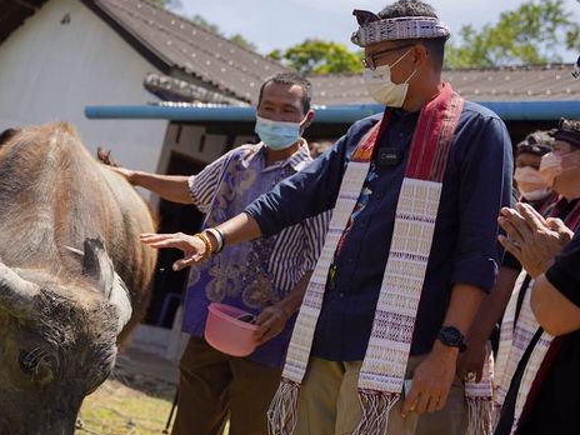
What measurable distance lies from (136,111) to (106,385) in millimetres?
5013

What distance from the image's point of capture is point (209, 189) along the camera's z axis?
17.0ft

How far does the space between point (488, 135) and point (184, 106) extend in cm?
1018

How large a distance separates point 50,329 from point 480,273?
6.11 ft

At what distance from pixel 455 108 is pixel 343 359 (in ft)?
3.43

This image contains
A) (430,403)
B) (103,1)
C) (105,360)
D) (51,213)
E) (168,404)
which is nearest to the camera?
(430,403)

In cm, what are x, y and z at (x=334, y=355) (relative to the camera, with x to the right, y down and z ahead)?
(16, 51, 349)

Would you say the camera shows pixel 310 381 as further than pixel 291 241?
No

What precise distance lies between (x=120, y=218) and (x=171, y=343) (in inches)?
341

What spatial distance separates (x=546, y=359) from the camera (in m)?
2.53

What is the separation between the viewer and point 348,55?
31.4 meters

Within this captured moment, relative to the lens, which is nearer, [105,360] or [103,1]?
[105,360]

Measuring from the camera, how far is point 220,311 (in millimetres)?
4448

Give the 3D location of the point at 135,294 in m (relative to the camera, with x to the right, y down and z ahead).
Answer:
(-0.98, 0.49, 6.13)

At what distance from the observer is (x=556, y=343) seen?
2.50 m

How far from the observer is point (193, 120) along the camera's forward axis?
13.7 metres

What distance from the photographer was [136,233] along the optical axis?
6325 mm

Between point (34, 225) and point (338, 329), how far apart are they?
2.03m

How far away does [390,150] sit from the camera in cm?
368

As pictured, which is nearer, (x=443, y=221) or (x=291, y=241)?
(x=443, y=221)

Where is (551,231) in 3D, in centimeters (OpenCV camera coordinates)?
(75, 4, 270)

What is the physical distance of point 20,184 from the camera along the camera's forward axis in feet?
17.2

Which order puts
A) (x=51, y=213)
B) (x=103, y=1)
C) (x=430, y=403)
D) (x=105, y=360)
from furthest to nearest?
(x=103, y=1) → (x=51, y=213) → (x=105, y=360) → (x=430, y=403)
